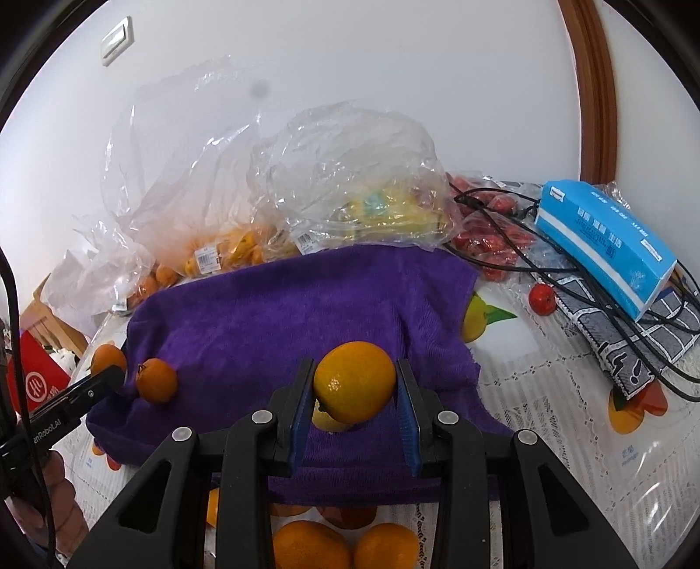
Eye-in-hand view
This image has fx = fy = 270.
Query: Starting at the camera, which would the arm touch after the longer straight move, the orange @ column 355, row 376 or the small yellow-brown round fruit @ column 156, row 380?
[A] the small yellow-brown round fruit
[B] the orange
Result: A
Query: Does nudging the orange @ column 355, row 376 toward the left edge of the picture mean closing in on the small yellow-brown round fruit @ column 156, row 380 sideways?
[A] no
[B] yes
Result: B
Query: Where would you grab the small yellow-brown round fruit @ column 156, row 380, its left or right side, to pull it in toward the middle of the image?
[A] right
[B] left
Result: A
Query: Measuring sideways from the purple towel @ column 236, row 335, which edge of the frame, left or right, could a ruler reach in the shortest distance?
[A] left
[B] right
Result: A
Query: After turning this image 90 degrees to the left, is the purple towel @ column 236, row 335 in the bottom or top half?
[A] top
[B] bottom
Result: B
